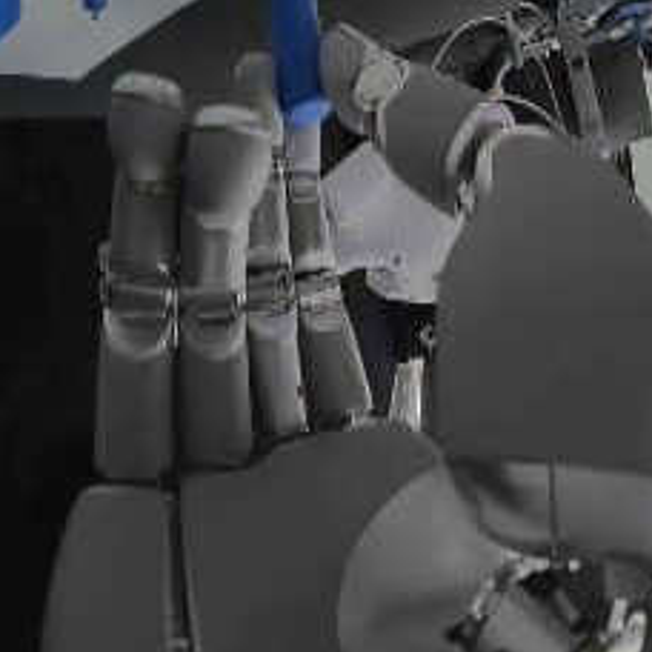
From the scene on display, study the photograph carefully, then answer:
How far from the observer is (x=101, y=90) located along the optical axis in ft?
1.093

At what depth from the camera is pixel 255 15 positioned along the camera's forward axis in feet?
0.975

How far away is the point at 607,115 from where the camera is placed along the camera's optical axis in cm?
91.8

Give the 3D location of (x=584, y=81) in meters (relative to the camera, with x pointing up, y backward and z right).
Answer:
(0.558, -0.878, 0.784)

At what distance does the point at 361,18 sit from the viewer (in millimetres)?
370

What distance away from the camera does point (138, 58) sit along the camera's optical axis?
0.979 feet

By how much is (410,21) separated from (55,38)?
1.355 feet

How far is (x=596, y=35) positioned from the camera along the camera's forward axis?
2.994 ft

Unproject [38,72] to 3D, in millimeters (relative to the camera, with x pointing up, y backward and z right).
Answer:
(146, -240, -246)

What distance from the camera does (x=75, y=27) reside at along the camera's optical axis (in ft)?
0.668

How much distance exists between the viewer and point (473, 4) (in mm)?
402

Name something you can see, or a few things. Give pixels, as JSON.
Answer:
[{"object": "blue peg", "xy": [293, 32]}]
